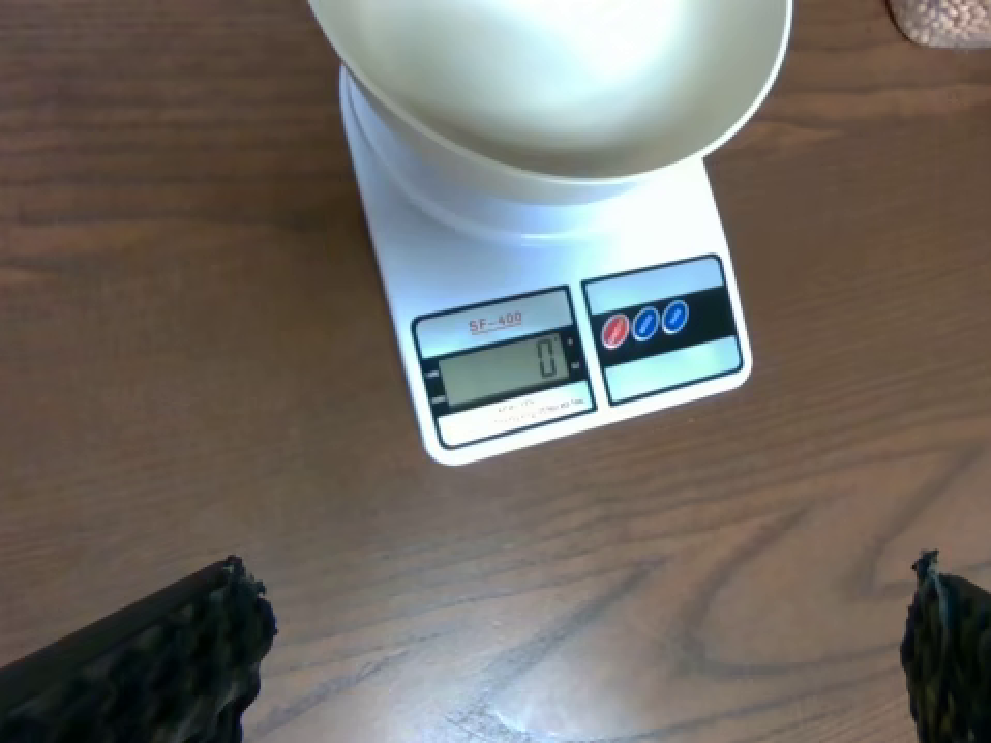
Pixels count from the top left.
Prompt: Tell me the sideways distance I'd have to cover to line up with the white scale at (567, 311). Use cm.
Response: 1.1 left

Prompt: How far does the TCP still need to travel forward to reach the level of the white scale at (567, 311)? Use cm.
Response: 19.9

